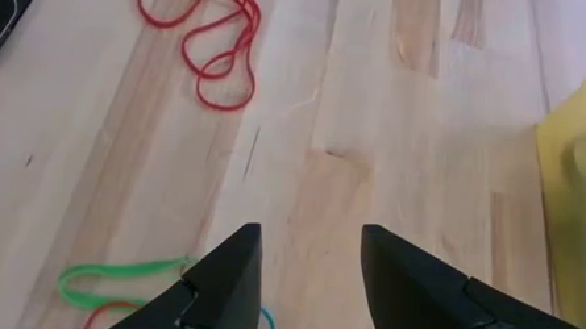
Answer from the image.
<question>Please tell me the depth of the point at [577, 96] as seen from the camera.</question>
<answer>0.302m</answer>
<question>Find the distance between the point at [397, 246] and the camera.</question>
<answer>0.093m</answer>
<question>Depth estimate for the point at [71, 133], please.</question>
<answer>0.227m</answer>
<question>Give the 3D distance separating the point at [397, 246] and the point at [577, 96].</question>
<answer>0.280m</answer>
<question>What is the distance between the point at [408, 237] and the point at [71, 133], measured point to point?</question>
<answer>0.202m</answer>
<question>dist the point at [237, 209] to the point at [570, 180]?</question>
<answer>0.223m</answer>
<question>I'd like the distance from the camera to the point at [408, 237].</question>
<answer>0.264m</answer>
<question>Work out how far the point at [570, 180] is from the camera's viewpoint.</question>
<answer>0.290m</answer>
